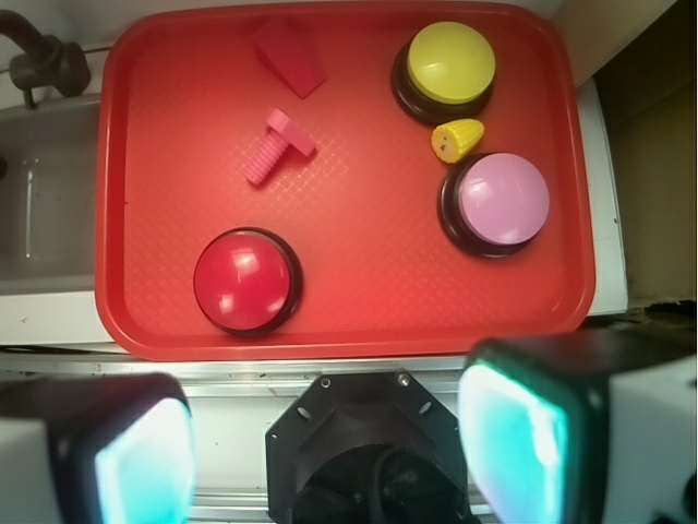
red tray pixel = column 359, row 295
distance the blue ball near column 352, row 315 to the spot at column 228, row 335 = not visible
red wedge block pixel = column 288, row 55
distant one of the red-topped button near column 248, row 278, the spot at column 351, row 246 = the spot at column 351, row 246
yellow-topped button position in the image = column 448, row 68
